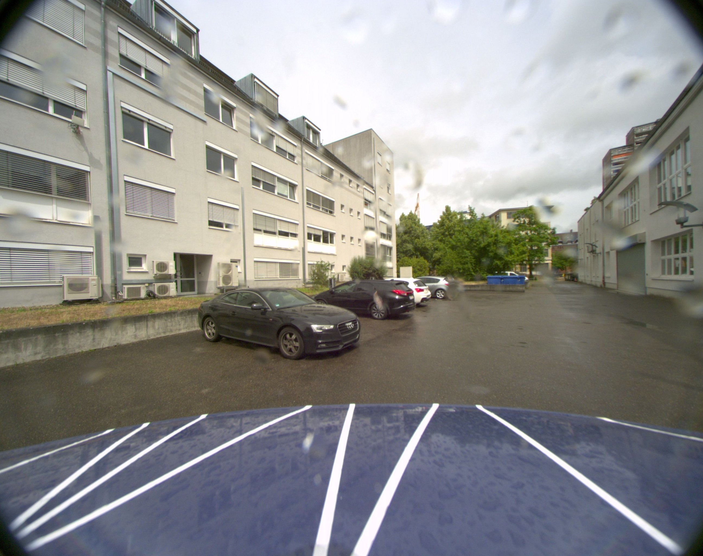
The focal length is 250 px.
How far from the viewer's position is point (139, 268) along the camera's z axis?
10806mm

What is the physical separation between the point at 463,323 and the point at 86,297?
1351 centimetres

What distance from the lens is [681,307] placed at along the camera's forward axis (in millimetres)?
10156

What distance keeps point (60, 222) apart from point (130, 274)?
2.64m

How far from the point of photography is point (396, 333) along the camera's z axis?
7.63 m

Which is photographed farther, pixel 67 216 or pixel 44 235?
pixel 67 216

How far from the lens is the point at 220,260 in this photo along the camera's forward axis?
45.1 ft

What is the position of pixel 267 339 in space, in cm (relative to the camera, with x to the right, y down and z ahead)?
(-173, 117, 497)

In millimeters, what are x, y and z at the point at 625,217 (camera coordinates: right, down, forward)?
(20928, -4834, 18978)

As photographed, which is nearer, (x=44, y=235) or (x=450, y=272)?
(x=44, y=235)

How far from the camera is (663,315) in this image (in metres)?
8.65

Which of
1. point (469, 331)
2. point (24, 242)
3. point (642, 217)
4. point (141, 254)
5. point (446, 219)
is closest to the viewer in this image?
point (469, 331)

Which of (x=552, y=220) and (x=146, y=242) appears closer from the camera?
(x=146, y=242)

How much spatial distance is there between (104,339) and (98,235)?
6411 mm

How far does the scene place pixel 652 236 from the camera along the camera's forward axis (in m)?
13.7

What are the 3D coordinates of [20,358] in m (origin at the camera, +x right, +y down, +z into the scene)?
(-6.33, 1.47, 4.70)

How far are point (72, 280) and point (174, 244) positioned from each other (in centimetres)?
384

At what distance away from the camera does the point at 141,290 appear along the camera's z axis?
10345 millimetres

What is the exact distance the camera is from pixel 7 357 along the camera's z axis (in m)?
4.58

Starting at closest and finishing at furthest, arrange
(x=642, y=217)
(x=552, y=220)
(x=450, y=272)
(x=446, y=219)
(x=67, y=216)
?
(x=67, y=216) < (x=642, y=217) < (x=450, y=272) < (x=446, y=219) < (x=552, y=220)

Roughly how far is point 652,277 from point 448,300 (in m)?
11.1

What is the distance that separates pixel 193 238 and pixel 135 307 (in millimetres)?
4711

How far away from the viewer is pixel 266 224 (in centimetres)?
1660
